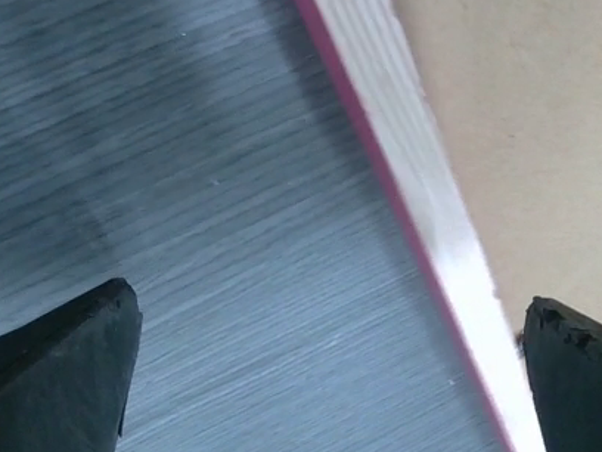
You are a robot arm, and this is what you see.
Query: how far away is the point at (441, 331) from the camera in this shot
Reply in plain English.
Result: Estimated at 21.6 cm.
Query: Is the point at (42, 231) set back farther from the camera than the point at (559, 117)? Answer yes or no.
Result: no
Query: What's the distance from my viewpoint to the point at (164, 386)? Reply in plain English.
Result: About 18.7 cm.
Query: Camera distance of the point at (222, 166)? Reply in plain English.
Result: Looks like 15.4 cm.
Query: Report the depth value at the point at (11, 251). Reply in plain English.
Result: The depth is 14.8 cm.
